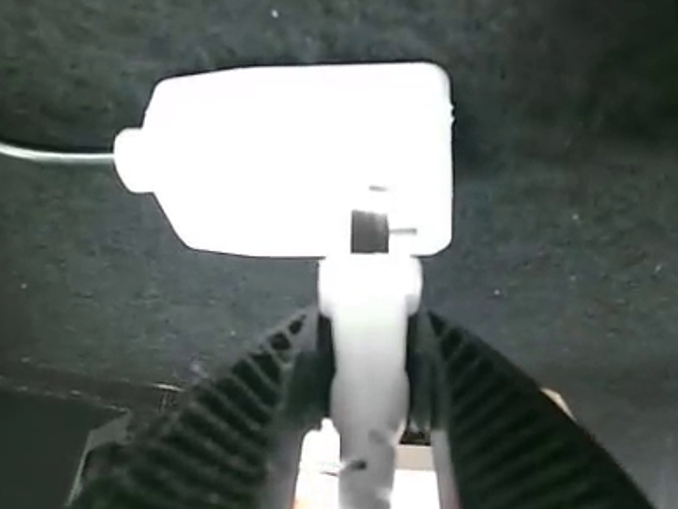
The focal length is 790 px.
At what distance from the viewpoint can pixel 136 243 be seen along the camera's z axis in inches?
6.96

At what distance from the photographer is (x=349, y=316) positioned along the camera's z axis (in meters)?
0.12

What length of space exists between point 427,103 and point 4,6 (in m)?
0.07

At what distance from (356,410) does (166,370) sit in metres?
0.12

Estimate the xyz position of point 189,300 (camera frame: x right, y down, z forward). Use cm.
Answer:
(-3.6, 1.1, 19.7)

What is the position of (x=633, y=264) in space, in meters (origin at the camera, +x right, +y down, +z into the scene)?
(0.062, 0.002, 0.163)

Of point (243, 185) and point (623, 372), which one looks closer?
point (243, 185)

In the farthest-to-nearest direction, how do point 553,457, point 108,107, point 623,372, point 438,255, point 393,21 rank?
1. point 623,372
2. point 438,255
3. point 108,107
4. point 393,21
5. point 553,457

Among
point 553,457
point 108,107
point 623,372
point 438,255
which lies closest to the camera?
point 553,457

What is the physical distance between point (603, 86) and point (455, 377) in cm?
5.2

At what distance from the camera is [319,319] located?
0.13 m

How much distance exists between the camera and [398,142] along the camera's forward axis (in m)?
0.12

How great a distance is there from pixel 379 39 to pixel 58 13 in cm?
4.9

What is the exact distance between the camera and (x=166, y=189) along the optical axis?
0.14 metres

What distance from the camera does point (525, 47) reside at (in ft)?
0.39

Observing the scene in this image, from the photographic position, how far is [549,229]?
15.6 cm

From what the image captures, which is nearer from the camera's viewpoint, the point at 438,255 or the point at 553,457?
the point at 553,457

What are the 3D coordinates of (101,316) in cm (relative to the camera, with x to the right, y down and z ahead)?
(-6.0, 1.6, 20.9)

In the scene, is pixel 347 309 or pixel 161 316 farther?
pixel 161 316

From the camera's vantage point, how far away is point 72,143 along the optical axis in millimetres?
151

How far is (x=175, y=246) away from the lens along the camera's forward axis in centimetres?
17.6

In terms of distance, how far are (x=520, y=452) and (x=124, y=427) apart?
0.18 meters

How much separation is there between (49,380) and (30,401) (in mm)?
11
